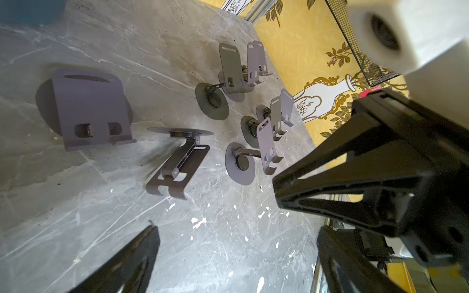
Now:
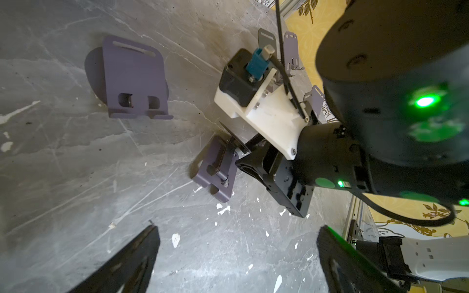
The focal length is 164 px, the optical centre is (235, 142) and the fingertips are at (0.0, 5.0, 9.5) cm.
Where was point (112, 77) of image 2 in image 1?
[66, 110]
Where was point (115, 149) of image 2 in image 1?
[76, 180]
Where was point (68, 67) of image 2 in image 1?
[17, 104]
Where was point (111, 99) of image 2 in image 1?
[67, 132]
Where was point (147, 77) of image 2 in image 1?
[105, 104]
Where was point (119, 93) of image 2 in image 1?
[75, 125]
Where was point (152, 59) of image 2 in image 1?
[109, 85]
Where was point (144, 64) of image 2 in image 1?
[101, 91]
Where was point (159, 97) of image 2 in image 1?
[120, 123]
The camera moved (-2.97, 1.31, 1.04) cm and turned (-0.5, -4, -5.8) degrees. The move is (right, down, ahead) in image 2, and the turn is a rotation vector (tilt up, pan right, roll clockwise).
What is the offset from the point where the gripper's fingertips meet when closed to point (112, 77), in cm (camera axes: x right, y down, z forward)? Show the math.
In image 1: (66, 110)
Lens distortion: small
Corrected for the turn = (66, 110) rotated by (0.5, 4, 5.8) degrees = (92, 95)
Disparity in x = 92 − 112 = -20 px
Pixels from centre = 92 − 235 = -143 px
Depth = (focal length × move right − pixels from centre × move ahead) / disparity = (164 × (-2.97) − (-143) × 1.04) / (-20) = (-487.08 − (-148.72)) / (-20) = -338.36 / (-20) = 16.9 cm
Right of the camera ≈ -12.7 cm
Down from the camera ≈ -6.3 cm
Offset = (right, down, depth) − fingertips = (-12.7, -6.3, 16.9) − (0.0, 5.0, 9.5) = (-12.7, -11.3, 7.4) cm
Between the fingers? no
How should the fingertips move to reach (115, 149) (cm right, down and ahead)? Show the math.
In image 1: (76, 180)
Lens distortion: small
Corrected for the turn = (76, 180) rotated by (0.5, 4, 5.8) degrees = (94, 162)
Disparity in x = 94 − 115 = -21 px
Pixels from centre = 94 − 235 = -141 px
Depth = (focal length × move right − pixels from centre × move ahead) / disparity = (164 × (-2.97) − (-141) × 1.04) / (-21) = (-487.08 − (-146.64)) / (-21) = -340.44 / (-21) = 16.2 cm
Right of the camera = (x − centre x) × depth / focal length = (115 − 235) × 16.2 / 164 = -11.9 cm
Down from the camera = (y − centre y) × depth / focal length = (149 − 142) × 16.2 / 164 = 0.7 cm
Offset = (right, down, depth) − fingertips = (-11.9, 0.7, 16.2) − (0.0, 5.0, 9.5) = (-11.9, -4.3, 6.7) cm
Between the fingers? no
